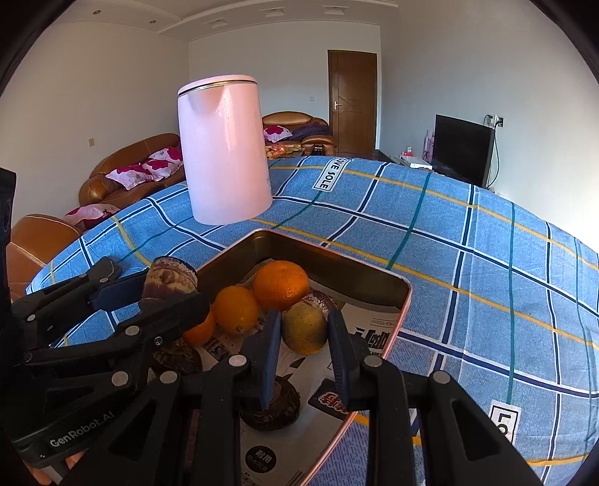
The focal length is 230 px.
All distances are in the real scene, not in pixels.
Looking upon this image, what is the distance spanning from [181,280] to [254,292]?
70mm

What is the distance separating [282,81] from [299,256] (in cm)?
421.7

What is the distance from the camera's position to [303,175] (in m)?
0.39

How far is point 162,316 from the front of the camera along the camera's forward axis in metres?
0.09

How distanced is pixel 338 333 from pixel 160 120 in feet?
13.39

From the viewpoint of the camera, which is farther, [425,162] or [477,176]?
[425,162]

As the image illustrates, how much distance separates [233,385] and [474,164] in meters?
1.72

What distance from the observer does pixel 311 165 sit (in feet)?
1.31

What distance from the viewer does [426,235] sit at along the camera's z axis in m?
0.27

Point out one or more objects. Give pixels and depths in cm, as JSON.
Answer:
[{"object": "yellow-green round fruit", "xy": [305, 331], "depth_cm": 11.0}]

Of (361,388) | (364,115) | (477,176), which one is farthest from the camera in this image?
(364,115)

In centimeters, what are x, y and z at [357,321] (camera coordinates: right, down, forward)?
(4.4, 5.2, 17.7)

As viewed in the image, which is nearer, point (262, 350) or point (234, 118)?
point (262, 350)

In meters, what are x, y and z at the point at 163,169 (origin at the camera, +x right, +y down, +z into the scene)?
(-1.472, -0.931, 1.990)

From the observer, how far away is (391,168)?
34.0cm

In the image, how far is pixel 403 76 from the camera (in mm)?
2223

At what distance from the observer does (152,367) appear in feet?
0.39

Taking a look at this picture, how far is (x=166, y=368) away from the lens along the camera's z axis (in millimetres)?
118
